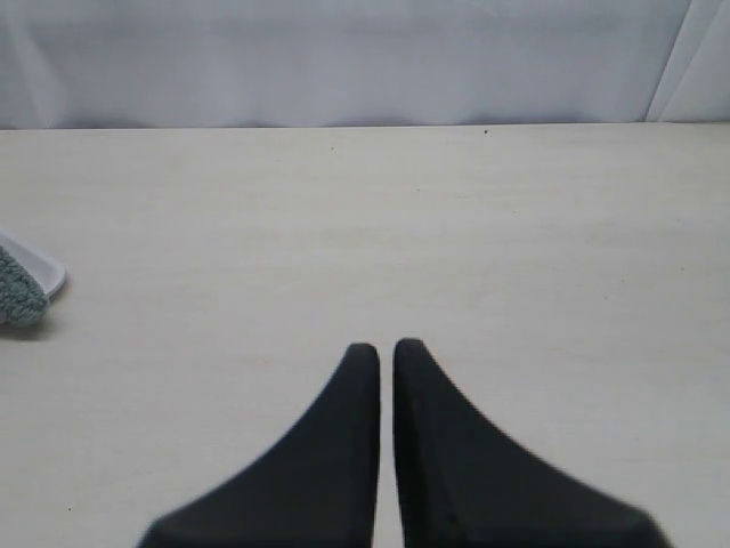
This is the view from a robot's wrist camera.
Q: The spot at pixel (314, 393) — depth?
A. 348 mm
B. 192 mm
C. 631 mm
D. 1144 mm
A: A.
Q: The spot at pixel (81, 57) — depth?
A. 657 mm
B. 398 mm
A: A.
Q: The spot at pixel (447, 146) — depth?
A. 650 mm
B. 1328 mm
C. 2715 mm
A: A.
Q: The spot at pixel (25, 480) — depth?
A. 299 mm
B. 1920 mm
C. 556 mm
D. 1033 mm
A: A.
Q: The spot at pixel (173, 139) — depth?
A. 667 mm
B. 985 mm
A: A.
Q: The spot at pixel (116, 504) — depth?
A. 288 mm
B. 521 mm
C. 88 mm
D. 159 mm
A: A.
